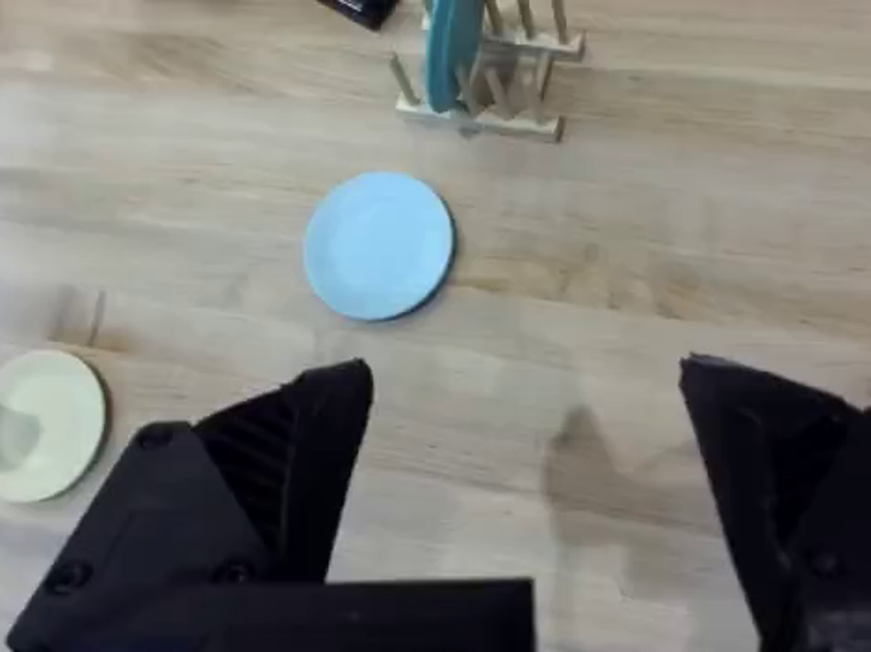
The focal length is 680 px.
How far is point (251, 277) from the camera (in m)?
0.52
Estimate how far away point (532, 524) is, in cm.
45.0
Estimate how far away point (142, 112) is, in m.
0.57
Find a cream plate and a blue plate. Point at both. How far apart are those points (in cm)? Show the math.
Cream plate: pixel (39, 424), depth ≈ 52.3 cm
Blue plate: pixel (379, 244), depth ≈ 50.5 cm
Gap across the image ≈ 29.9 cm
Depth gap = 52.3 − 50.5 = 1.8 cm
Distance = √(gap across the image² + depth gap²) = √(29.9² + 1.8²) = 30.0 cm
